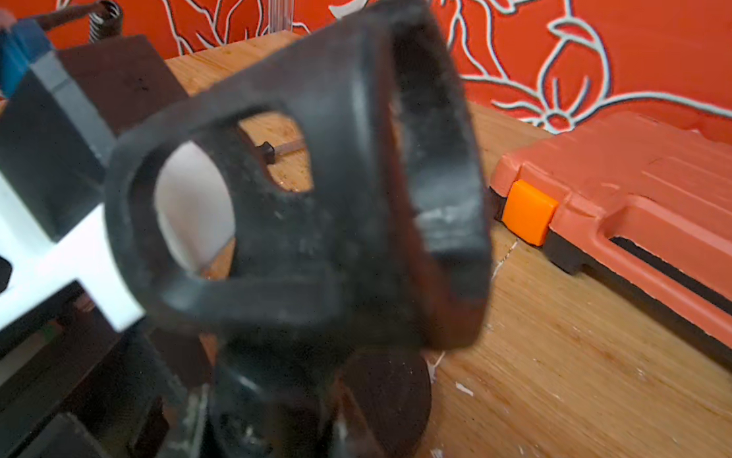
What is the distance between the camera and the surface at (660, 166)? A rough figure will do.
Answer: 40 cm
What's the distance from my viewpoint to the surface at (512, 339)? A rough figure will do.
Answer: 33 cm
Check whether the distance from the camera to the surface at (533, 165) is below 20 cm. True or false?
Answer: False
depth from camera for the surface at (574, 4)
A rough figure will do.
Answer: 53 cm
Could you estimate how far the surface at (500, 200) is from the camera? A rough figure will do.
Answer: 40 cm
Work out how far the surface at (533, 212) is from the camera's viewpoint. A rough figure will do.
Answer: 38 cm
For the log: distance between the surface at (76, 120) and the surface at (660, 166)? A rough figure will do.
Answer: 44 cm
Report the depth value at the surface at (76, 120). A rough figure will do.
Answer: 7 cm
